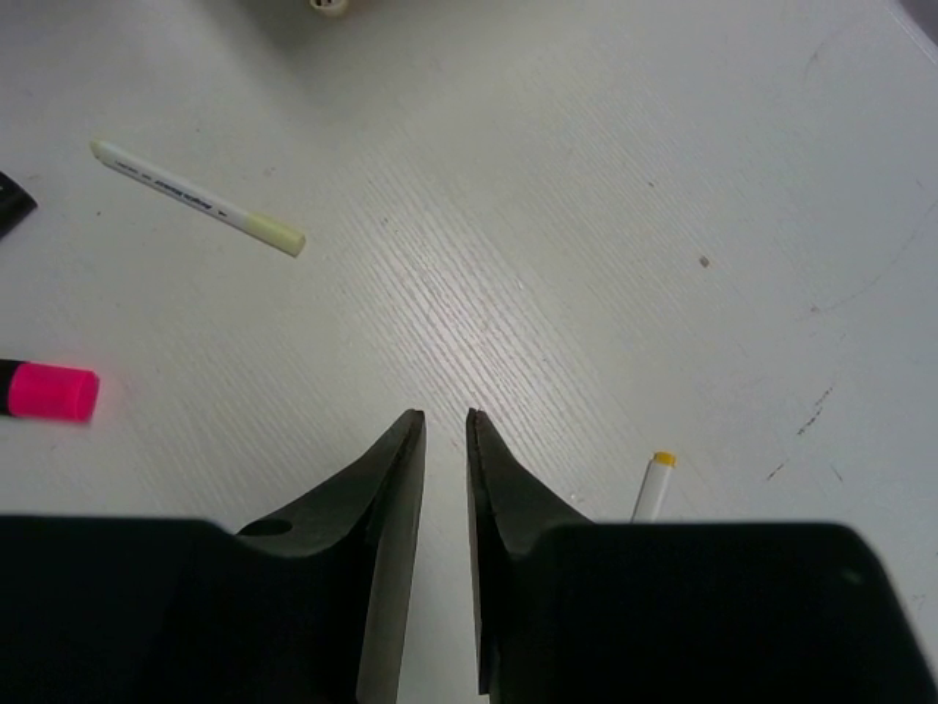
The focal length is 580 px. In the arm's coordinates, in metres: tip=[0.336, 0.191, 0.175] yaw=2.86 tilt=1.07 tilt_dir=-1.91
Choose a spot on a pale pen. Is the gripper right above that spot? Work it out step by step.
Pale pen: at (200, 198)
Spot straight below the gripper: (424, 443)
Offset right in the image ≈ -0.126 m
Offset up in the image ≈ 0.129 m
Image right, in the arm's axes = (cos(yaw), sin(yaw)) = (cos(2.86), sin(2.86)) = (-0.961, 0.278)
Image up, in the arm's axes = (-sin(yaw), cos(yaw)) = (-0.278, -0.961)
Move = offset right × image right + offset up × image up = -0.126 × (-0.961, 0.278) + 0.129 × (-0.278, -0.961) = (0.085, -0.159) m
New position = tip + move = (0.336, 0.191) + (0.085, -0.159) = (0.421, 0.032) m
Distance to move = √(0.085² + (-0.159)²) = 0.180 m
Lined up (within 0.02 m)? 0.180 ≥ 0.02, so no
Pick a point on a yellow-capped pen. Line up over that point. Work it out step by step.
Yellow-capped pen: at (651, 486)
Spot straight below the gripper: (424, 443)
Offset right in the image ≈ 0.125 m
Offset up in the image ≈ -0.022 m
Image right, in the arm's axes = (cos(yaw), sin(yaw)) = (cos(2.86), sin(2.86)) = (-0.961, 0.278)
Image up, in the arm's axes = (-sin(yaw), cos(yaw)) = (-0.278, -0.961)
Move = offset right × image right + offset up × image up = 0.125 × (-0.961, 0.278) + (-0.022) × (-0.278, -0.961) = (-0.114, 0.056) m
New position = tip + move = (0.336, 0.191) + (-0.114, 0.056) = (0.222, 0.247) m
Distance to move = √((-0.114)² + 0.056²) = 0.127 m
Already lined up (within 0.02 m)? 0.127 ≥ 0.02, so no
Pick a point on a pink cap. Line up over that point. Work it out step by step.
Pink cap: at (49, 390)
Spot straight below the gripper: (424, 443)
Offset right in the image ≈ -0.184 m
Offset up in the image ≈ 0.022 m
Image right, in the arm's axes = (cos(yaw), sin(yaw)) = (cos(2.86), sin(2.86)) = (-0.961, 0.278)
Image up, in the arm's axes = (-sin(yaw), cos(yaw)) = (-0.278, -0.961)
Move = offset right × image right + offset up × image up = -0.184 × (-0.961, 0.278) + 0.022 × (-0.278, -0.961) = (0.171, -0.072) m
New position = tip + move = (0.336, 0.191) + (0.171, -0.072) = (0.507, 0.119) m
Distance to move = √(0.171² + (-0.072)²) = 0.186 m
Already lined up (within 0.02 m)? 0.186 ≥ 0.02, so no
